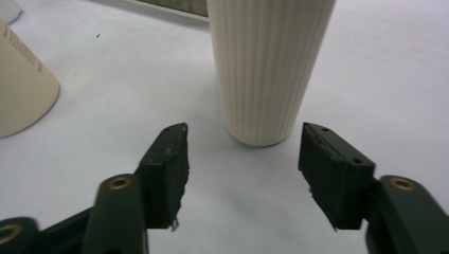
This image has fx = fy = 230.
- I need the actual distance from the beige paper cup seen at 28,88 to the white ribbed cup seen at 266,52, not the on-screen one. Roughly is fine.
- 19 centimeters
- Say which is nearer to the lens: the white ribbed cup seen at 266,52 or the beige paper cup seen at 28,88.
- the white ribbed cup
